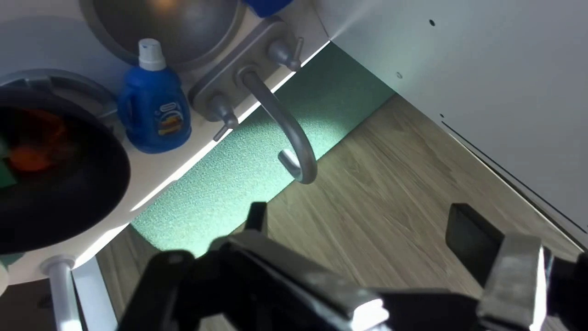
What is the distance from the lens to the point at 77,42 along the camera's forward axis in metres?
0.318

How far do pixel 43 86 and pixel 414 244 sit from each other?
2.243 ft

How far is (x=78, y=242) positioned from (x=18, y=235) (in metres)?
0.168

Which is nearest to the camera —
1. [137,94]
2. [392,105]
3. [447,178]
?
[137,94]

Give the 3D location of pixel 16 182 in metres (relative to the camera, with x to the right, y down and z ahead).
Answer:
(-0.284, 0.015, 0.343)

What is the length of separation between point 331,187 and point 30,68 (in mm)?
644

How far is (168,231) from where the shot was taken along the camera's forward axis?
810 mm

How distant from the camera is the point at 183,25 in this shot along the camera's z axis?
36.1 centimetres

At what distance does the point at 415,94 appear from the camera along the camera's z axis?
36.0 centimetres

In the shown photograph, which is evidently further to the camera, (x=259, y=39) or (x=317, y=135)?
(x=317, y=135)

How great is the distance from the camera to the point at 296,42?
0.415 metres

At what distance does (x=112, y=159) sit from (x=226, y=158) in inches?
16.13

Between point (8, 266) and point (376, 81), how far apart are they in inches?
29.75

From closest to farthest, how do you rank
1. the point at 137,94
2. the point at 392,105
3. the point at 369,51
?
1. the point at 137,94
2. the point at 369,51
3. the point at 392,105

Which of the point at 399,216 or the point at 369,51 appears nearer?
the point at 369,51

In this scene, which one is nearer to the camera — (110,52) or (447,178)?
(110,52)

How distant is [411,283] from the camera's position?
2.305 ft

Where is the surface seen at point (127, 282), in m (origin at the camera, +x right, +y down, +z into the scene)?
(-0.480, 0.329, 0.963)

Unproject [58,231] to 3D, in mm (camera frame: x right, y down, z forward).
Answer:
(-251, 68, 357)

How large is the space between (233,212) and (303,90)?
0.348 meters

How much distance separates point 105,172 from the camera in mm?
366

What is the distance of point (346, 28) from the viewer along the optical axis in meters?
0.389

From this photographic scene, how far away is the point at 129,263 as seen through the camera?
3.205 ft
